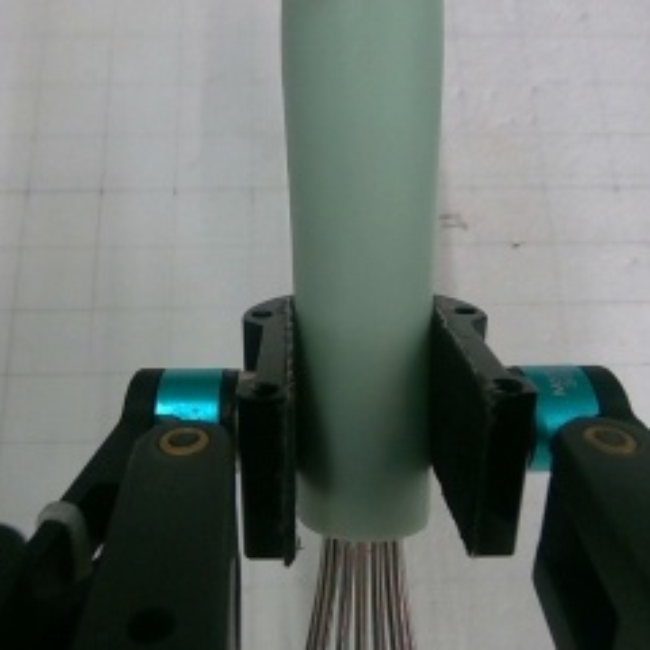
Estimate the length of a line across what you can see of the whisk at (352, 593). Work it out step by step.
Physical span ≈ 1.3 cm
Opposite edges: (318, 593), (404, 593)
Apparent span = 404 - 318 = 86 px
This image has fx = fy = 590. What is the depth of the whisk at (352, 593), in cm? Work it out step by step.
Distance from the camera = focal length × physical span / apparent span = 590 × 1.3 / 86 = 8.9 cm
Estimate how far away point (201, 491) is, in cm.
6.1
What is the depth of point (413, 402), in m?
0.089
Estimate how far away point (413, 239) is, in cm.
8.3
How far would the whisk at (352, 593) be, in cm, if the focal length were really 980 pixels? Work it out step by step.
Distance from the camera = focal length × physical span / apparent span = 980 × 1.3 / 86 = 14.8 cm
